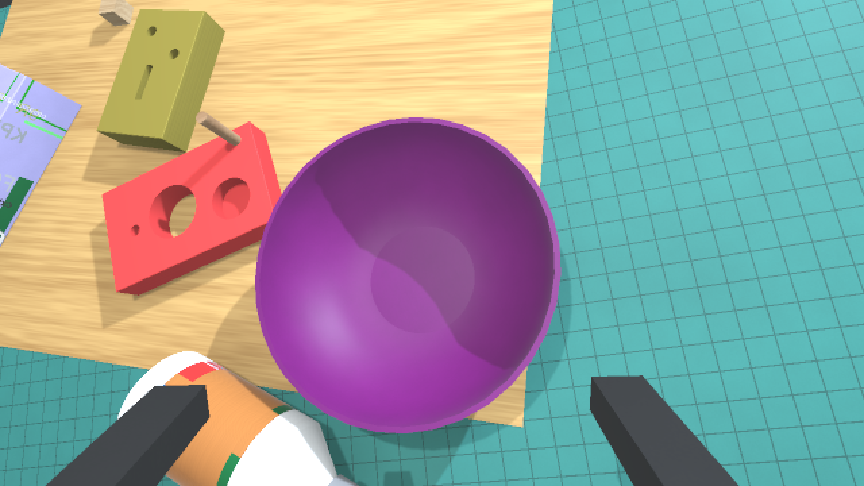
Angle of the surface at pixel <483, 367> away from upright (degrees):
41
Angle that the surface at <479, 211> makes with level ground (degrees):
34
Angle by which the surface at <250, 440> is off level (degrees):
33
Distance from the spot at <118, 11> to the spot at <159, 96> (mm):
124
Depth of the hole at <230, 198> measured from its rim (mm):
12
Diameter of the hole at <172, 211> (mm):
41
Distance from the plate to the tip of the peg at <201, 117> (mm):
37
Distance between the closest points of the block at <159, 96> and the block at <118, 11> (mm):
40
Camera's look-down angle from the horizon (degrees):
70
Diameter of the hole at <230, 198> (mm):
31
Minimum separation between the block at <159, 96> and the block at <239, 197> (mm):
16
